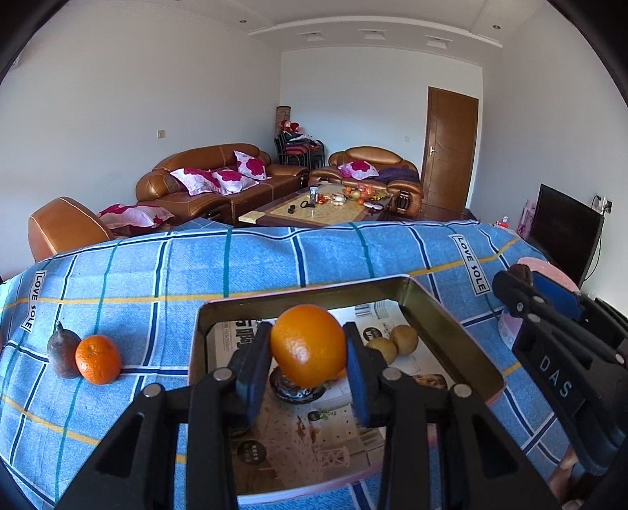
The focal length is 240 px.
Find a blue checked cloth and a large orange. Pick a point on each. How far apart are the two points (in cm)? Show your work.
Blue checked cloth: at (255, 266), depth ≈ 24.5 cm
Large orange: at (308, 344), depth ≈ 9.4 cm
Gap across the image ≈ 6.3 cm
Depth gap = 24.5 − 9.4 = 15.1 cm
Straight-line distance = √(gap across the image² + depth gap²) = √(6.3² + 15.1²) = 16.4 cm
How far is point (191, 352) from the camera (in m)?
0.136
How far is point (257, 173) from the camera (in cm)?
272.1
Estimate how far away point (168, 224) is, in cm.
128.9
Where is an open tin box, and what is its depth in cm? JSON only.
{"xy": [447, 321], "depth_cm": 17.5}
